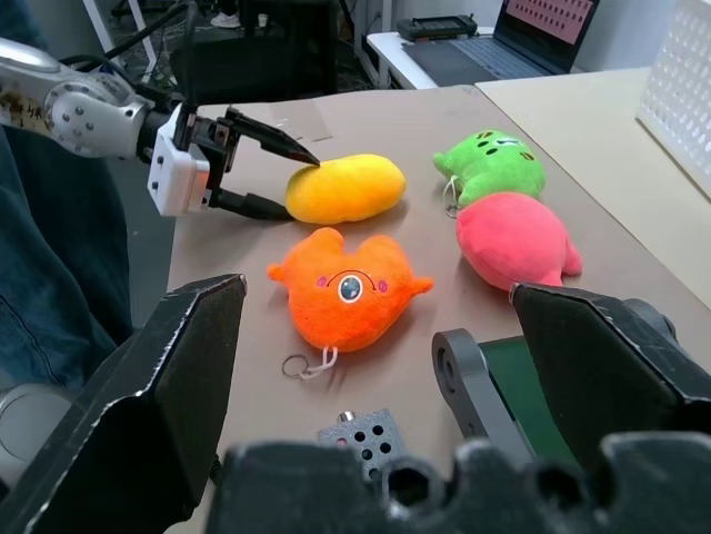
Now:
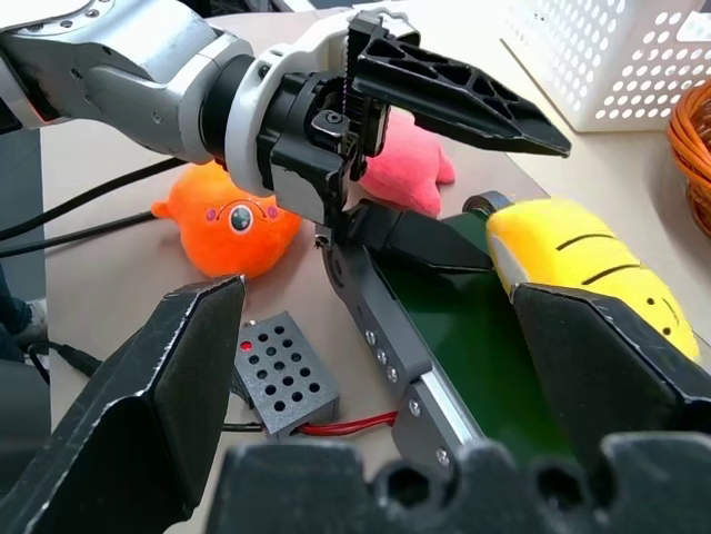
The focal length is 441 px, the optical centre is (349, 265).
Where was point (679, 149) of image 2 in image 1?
out of view
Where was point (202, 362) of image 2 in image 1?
on the gripper
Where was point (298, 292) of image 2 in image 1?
[401, 383]
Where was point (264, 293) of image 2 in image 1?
[366, 380]
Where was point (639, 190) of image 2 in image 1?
out of view
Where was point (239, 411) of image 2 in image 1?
hidden
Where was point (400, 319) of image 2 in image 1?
[519, 448]
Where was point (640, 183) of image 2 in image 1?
out of view
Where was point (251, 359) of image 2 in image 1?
hidden
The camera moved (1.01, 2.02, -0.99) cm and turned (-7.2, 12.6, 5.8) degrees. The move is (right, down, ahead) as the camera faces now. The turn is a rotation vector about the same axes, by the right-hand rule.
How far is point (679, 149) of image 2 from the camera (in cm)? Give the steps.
Match in image 1: out of view, so can't triangulate
Depth ≈ 34.7 cm
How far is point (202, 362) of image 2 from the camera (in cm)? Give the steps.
Match in image 1: it moves with the camera, so can't triangulate
Depth ≈ 7.3 cm
